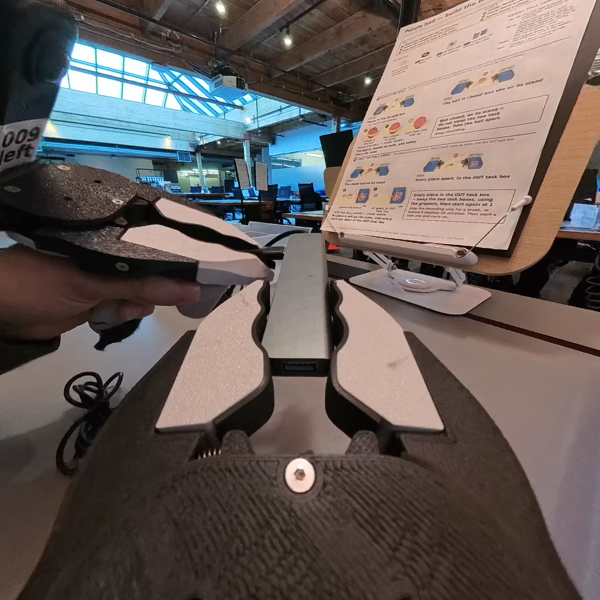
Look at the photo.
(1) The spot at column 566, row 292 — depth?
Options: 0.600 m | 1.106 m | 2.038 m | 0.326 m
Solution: 2.038 m
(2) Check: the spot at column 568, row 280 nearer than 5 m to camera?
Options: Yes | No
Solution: Yes
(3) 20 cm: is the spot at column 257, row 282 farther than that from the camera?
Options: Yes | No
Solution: No
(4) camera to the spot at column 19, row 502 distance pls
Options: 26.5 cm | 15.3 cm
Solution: 15.3 cm
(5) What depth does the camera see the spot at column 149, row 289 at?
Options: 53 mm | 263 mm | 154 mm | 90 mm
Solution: 154 mm
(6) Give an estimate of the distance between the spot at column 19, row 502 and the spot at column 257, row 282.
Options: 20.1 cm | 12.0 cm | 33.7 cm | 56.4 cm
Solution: 20.1 cm
